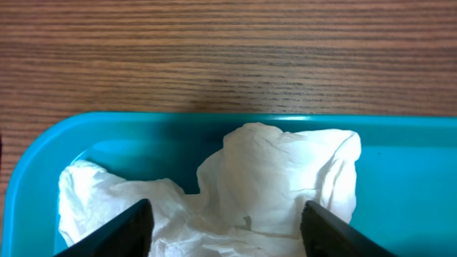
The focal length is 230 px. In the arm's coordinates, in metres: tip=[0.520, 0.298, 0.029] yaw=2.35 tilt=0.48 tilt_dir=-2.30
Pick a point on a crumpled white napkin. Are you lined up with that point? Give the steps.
Crumpled white napkin: at (271, 185)
Spot straight below the gripper: (226, 209)
Gap right in the picture ~ 0.019 m
Gap up in the picture ~ 0.011 m
Picture right, in the arm's axes = (cos(yaw), sin(yaw)) = (cos(2.35), sin(2.35)) = (-0.703, 0.711)
Picture up, in the arm's axes = (-sin(yaw), cos(yaw)) = (-0.711, -0.703)
Move = gap right * picture right + gap up * picture up = 0.019 * (-0.703, 0.711) + 0.011 * (-0.711, -0.703) = (-0.021, 0.006) m
Goal = tip + move = (0.520, 0.298) + (-0.021, 0.006) = (0.499, 0.304) m
Length of the move = sqrt((-0.021)**2 + 0.006**2) = 0.022 m
Lined up (within 0.02 m)? 0.022 >= 0.02, so no
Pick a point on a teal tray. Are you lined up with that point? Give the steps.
Teal tray: at (400, 178)
Spot straight below the gripper: (226, 209)
Gap right in the picture ~ 0.091 m
Gap up in the picture ~ 0.010 m
Picture right, in the arm's axes = (cos(yaw), sin(yaw)) = (cos(2.35), sin(2.35)) = (-0.703, 0.711)
Picture up, in the arm's axes = (-sin(yaw), cos(yaw)) = (-0.711, -0.703)
Move = gap right * picture right + gap up * picture up = 0.091 * (-0.703, 0.711) + 0.010 * (-0.711, -0.703) = (-0.071, 0.058) m
Goal = tip + move = (0.520, 0.298) + (-0.071, 0.058) = (0.449, 0.356) m
Length of the move = sqrt((-0.071)**2 + 0.058**2) = 0.092 m
Lined up (within 0.02 m)? 0.092 >= 0.02, so no
